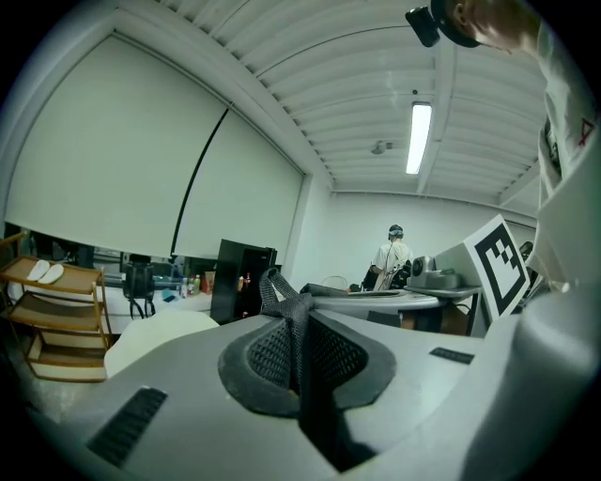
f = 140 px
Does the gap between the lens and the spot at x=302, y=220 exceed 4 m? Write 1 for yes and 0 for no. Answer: 0
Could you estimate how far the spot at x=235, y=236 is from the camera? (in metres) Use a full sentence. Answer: The z-distance from the camera to the spot at x=235, y=236 is 1.614 m.
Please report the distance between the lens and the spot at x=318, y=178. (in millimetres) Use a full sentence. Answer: From the lens, the spot at x=318, y=178 is about 2748 mm away.
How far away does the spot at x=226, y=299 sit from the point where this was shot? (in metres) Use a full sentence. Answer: The spot at x=226, y=299 appears at a camera distance of 1.060 m.
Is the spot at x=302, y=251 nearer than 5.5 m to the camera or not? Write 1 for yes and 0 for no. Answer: 1
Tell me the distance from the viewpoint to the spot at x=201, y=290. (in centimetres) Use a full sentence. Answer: The z-distance from the camera to the spot at x=201, y=290 is 132.0 cm.
